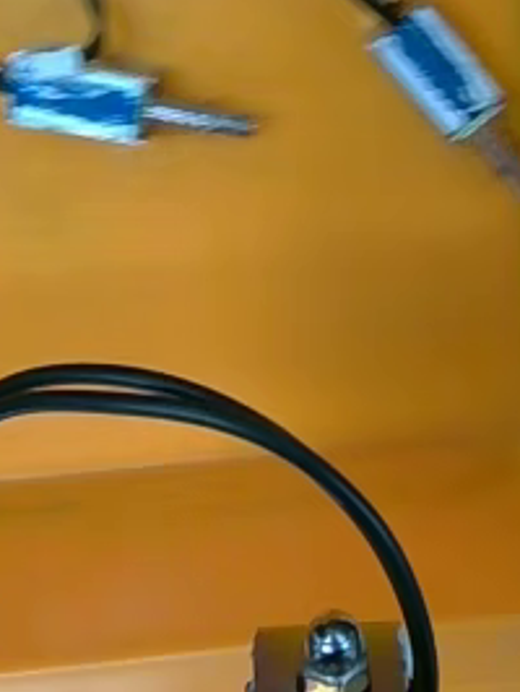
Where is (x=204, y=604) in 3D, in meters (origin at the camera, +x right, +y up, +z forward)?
(-0.012, -0.055, 0.226)

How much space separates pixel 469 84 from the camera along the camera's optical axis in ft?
0.695

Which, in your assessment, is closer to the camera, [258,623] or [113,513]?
[258,623]

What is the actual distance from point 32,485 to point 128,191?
8.3 cm

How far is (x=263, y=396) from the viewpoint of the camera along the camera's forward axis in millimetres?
263

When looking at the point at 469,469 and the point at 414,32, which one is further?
the point at 469,469

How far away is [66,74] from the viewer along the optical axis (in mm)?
213

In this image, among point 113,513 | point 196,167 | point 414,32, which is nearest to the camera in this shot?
point 414,32

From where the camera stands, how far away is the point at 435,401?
0.856 ft

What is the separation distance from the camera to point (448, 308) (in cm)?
25.0

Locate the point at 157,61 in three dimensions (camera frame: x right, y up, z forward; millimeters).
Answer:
(-23, 64, 226)

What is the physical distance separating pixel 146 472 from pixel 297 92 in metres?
0.106

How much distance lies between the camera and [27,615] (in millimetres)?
233

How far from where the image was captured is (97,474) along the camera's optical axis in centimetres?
27.2

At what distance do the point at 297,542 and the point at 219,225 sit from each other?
7.6cm

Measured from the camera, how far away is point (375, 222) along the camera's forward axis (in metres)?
0.241

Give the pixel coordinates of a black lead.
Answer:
(139, 399)

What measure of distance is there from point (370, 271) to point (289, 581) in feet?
0.243
